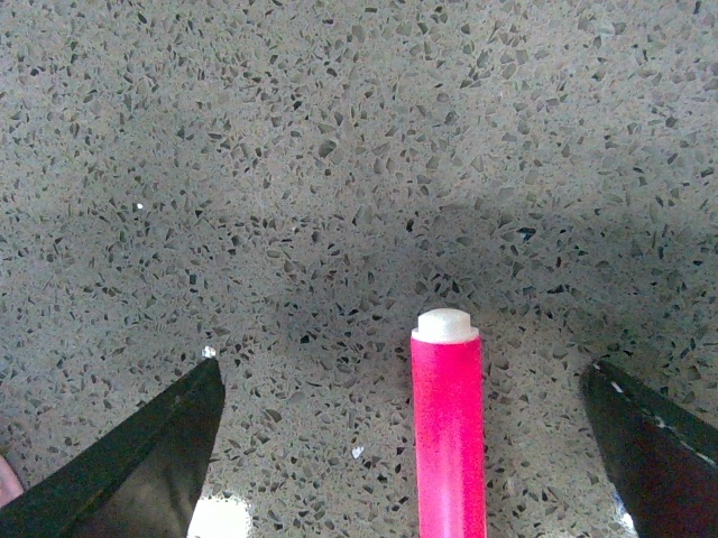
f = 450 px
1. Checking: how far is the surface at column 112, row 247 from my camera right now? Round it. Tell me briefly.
That's 0.12 m.
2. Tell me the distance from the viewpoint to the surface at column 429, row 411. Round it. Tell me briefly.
Around 0.10 m.
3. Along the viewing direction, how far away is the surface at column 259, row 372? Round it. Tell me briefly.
Roughly 0.12 m.
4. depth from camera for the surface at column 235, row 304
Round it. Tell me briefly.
Depth: 0.12 m.
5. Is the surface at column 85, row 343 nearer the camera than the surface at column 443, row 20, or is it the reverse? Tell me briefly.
The surface at column 443, row 20 is closest.
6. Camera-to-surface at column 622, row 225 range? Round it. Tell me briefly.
I'd say 0.10 m.
